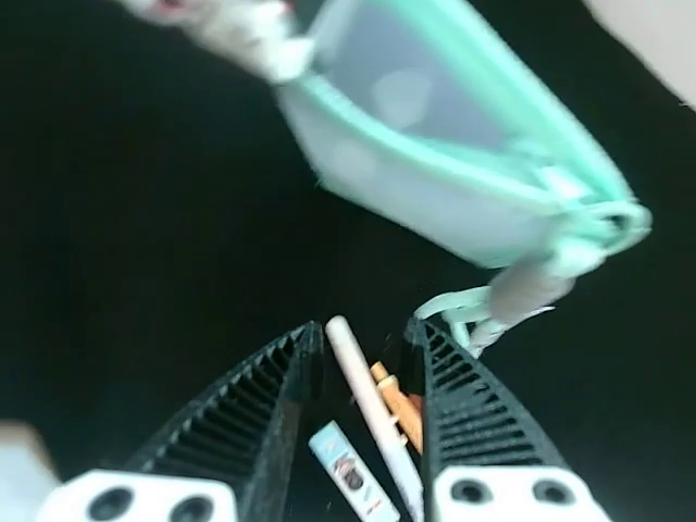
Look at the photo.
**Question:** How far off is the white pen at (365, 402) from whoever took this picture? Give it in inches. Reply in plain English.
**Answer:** From the lens, the white pen at (365, 402) is about 11.2 inches away.

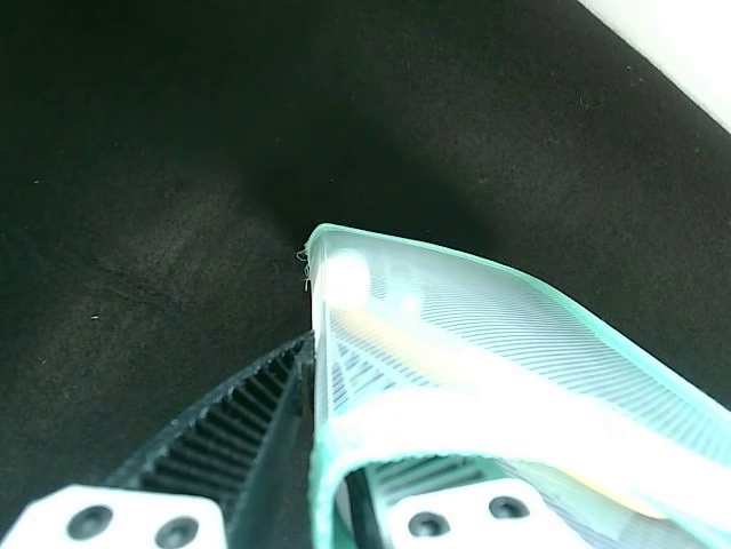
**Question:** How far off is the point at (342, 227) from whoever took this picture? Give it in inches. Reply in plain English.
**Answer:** From the lens, the point at (342, 227) is about 8.1 inches away.

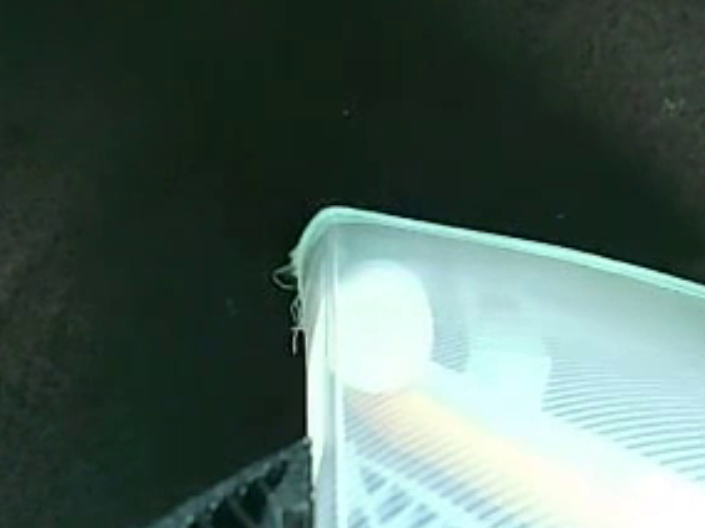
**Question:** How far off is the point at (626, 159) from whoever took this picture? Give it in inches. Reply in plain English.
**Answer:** From the lens, the point at (626, 159) is about 8.1 inches away.

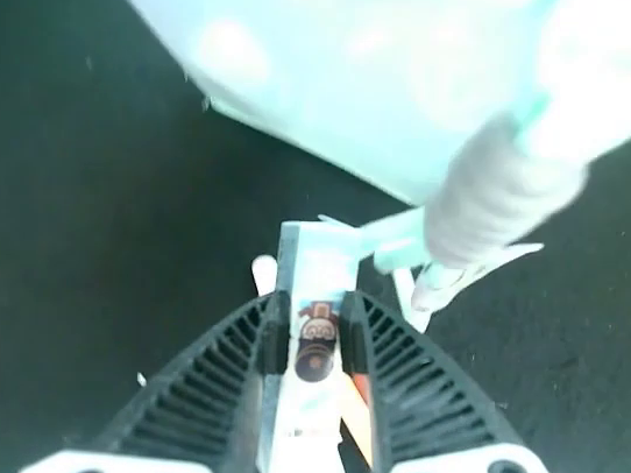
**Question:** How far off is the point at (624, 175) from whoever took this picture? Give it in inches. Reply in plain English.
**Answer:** From the lens, the point at (624, 175) is about 11.3 inches away.

